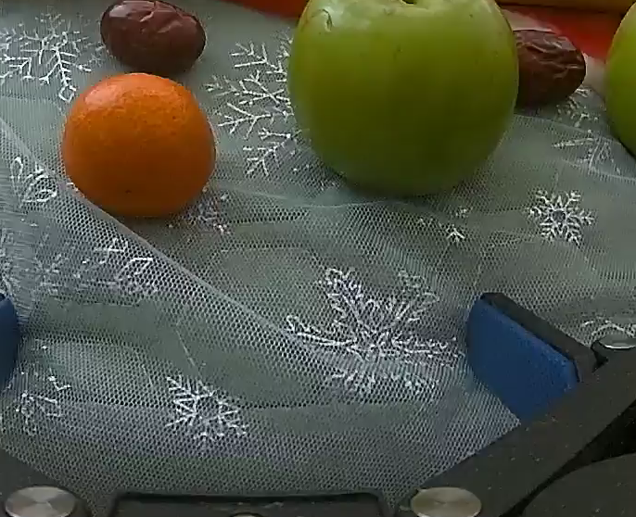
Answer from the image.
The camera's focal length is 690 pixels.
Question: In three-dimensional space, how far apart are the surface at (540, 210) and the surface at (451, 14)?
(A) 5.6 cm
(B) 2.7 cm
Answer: (A)

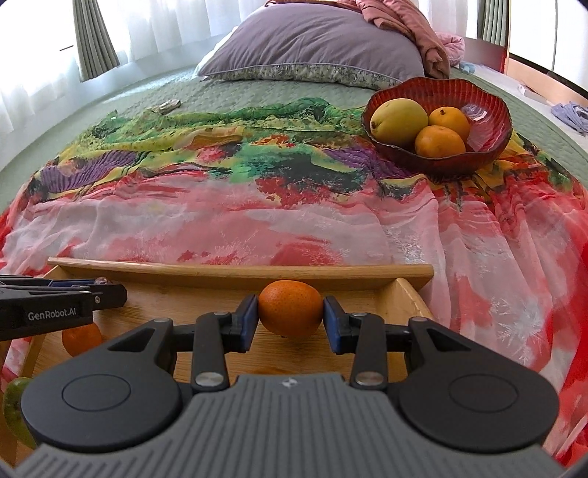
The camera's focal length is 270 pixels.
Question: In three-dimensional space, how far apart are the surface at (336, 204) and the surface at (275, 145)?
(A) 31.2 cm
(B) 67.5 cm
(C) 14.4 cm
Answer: (C)

